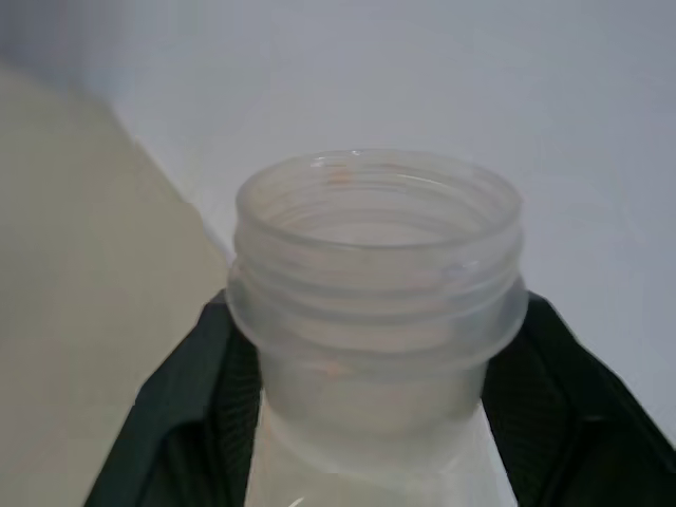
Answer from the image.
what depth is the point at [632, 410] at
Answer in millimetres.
62mm
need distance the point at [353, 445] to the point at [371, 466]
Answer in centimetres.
0.8cm
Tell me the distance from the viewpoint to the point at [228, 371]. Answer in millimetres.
64mm
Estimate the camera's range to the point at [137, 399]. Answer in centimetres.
6.3cm
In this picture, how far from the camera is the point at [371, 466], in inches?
3.2in
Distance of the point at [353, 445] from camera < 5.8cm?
No
